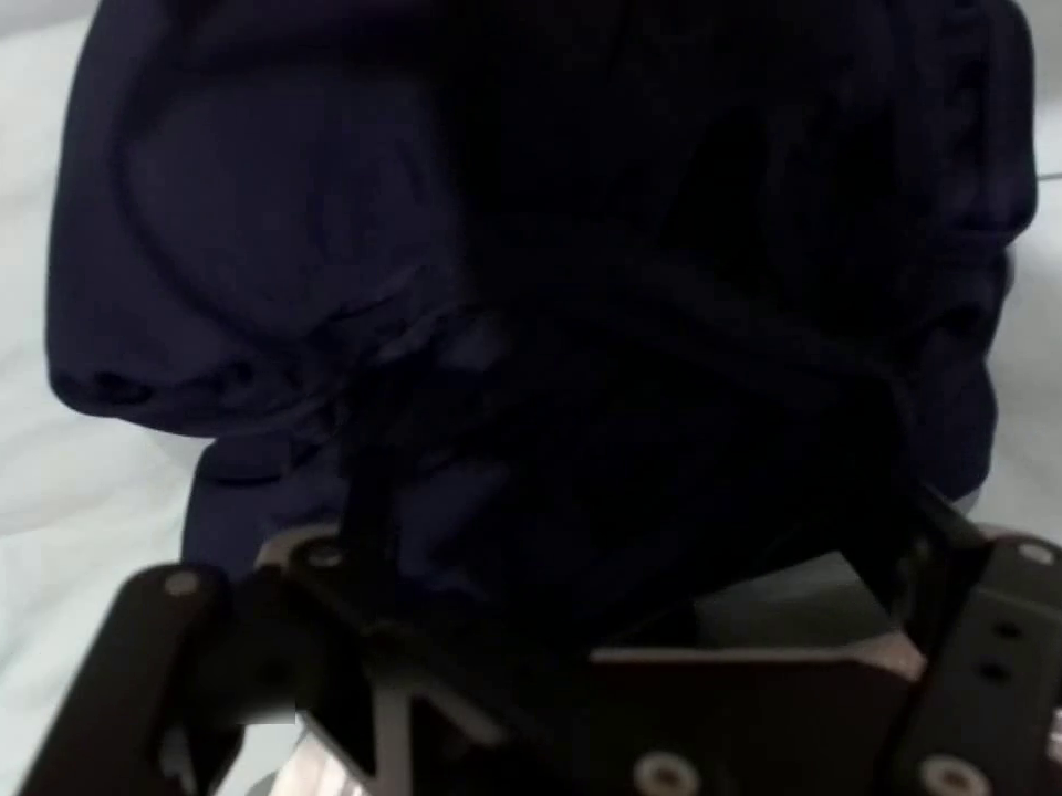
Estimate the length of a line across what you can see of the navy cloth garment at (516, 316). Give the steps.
Physical span ≈ 23.3 cm
Opposite edges: (48, 316), (998, 316)
Span in pixels = 998 − 48 = 950 px
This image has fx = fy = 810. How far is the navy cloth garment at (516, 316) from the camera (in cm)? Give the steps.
Distance = focal length × physical span ÷ span in pixels = 810 × 23.3 ÷ 950 = 19.9 cm
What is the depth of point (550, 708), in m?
0.079
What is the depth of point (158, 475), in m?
0.276
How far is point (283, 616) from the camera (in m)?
0.112
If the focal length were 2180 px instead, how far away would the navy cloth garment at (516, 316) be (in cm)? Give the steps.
Distance = focal length × physical span ÷ span in pixels = 2180 × 23.3 ÷ 950 = 53.5 cm
